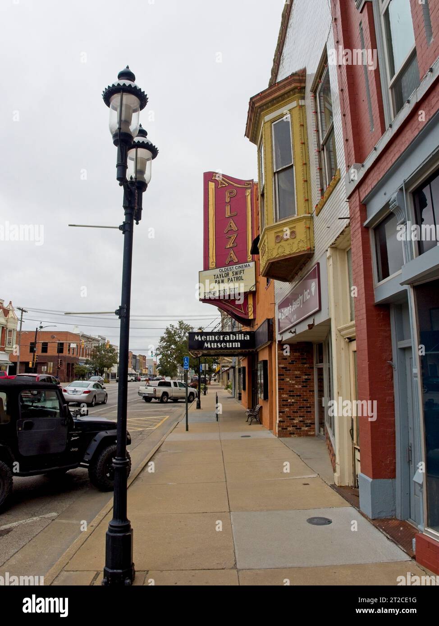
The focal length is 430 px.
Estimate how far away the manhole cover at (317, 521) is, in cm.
525.8
